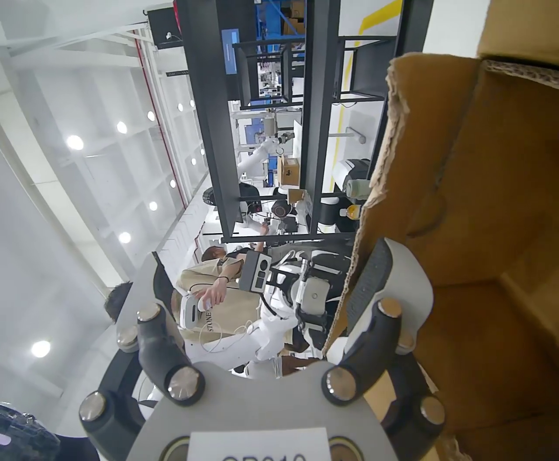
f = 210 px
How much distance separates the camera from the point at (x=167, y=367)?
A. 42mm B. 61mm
B
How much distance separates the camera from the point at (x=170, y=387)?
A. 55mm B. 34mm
A
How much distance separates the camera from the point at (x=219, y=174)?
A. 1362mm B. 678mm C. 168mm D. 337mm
B
